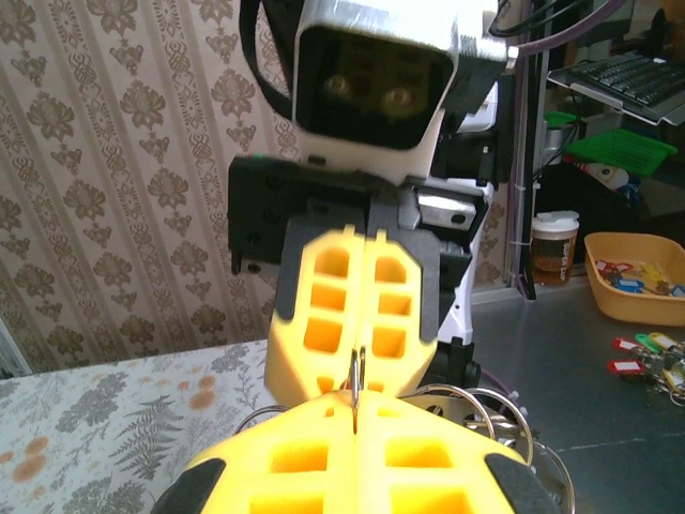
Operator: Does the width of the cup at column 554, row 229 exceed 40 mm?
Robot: yes
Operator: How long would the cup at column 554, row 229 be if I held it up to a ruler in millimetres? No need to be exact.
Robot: 143 mm
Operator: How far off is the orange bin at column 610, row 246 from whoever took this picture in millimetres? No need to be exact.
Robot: 862 mm
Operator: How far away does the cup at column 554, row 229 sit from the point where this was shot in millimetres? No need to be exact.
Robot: 783 mm
